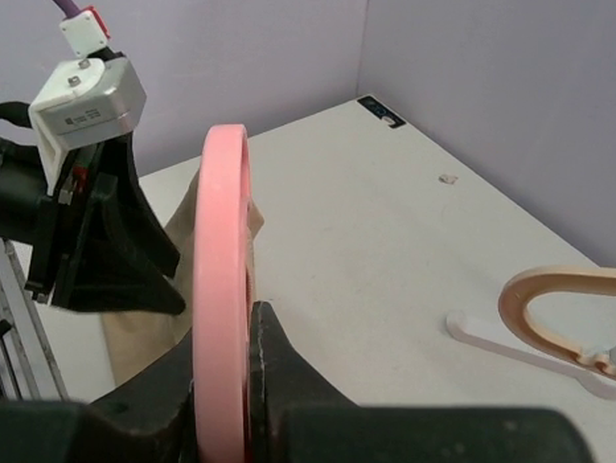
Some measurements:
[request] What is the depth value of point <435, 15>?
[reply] 0.843 metres.
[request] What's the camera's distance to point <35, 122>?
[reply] 0.240 metres.
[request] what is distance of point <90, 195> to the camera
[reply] 0.278 metres.
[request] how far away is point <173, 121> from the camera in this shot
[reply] 0.853 metres.
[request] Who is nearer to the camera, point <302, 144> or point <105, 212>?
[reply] Point <105, 212>.
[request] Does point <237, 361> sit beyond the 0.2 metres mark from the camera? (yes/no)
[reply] No.
